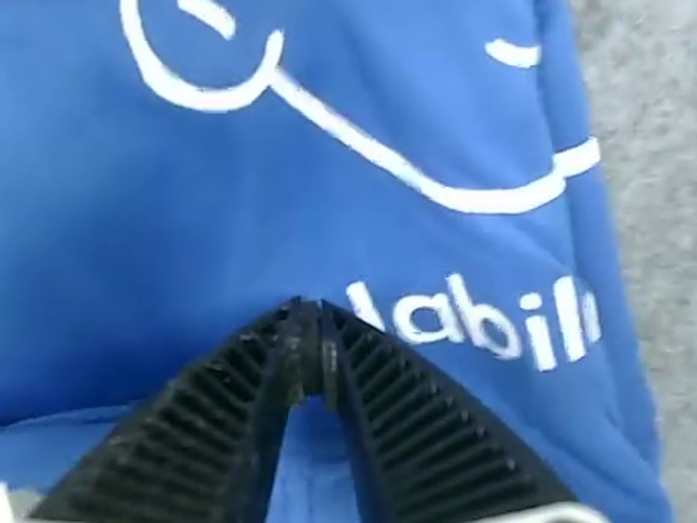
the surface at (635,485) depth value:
150 mm
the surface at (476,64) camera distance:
122 mm
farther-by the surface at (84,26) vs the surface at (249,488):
25 mm
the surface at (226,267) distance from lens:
139 mm
